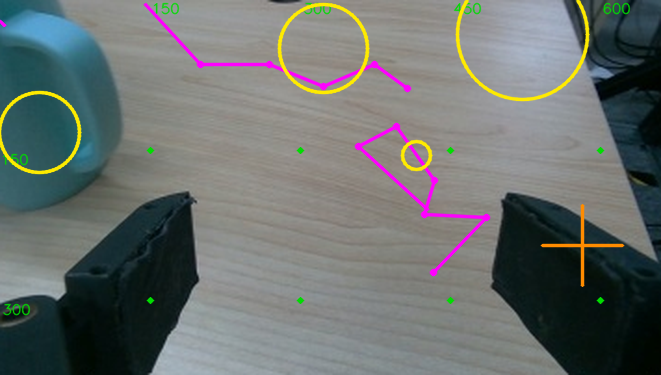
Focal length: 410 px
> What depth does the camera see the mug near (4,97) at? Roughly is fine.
151 mm
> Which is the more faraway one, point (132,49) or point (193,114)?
point (132,49)
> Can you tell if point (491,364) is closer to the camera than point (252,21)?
yes
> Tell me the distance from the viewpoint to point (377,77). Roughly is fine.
288 mm
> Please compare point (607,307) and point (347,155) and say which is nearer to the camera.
point (607,307)
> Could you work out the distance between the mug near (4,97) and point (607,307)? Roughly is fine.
200 mm
